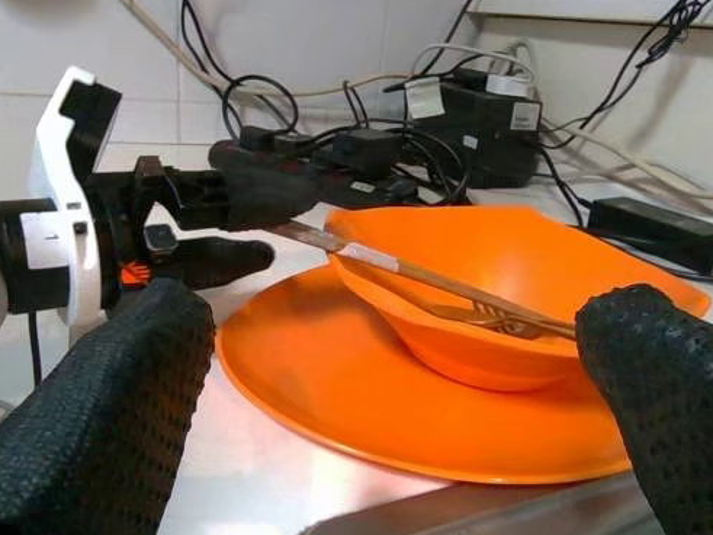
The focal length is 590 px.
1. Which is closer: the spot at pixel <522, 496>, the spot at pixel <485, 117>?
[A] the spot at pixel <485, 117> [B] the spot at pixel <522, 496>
[B] the spot at pixel <522, 496>
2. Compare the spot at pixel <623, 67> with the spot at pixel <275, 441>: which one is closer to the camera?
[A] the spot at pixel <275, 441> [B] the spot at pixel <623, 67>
[A] the spot at pixel <275, 441>
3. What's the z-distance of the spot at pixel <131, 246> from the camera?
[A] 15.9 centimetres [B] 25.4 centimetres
[B] 25.4 centimetres
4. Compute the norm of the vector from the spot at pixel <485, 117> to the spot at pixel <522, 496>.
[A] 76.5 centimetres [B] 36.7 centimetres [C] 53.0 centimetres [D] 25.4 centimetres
[C] 53.0 centimetres
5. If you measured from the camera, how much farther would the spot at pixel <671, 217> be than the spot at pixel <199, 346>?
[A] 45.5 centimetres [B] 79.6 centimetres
[A] 45.5 centimetres
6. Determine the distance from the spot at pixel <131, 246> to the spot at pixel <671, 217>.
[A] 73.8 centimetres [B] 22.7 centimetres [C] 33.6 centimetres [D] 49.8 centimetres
[D] 49.8 centimetres
